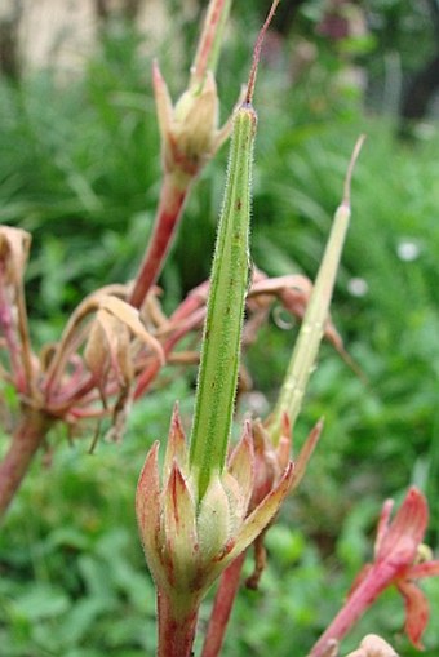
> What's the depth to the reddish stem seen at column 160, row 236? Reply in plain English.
The reddish stem seen at column 160, row 236 sits 16.0 cm from the camera.
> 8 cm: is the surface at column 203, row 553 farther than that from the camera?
yes
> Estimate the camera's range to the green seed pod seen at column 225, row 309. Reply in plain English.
From the lens, the green seed pod seen at column 225, row 309 is about 9.9 cm away.
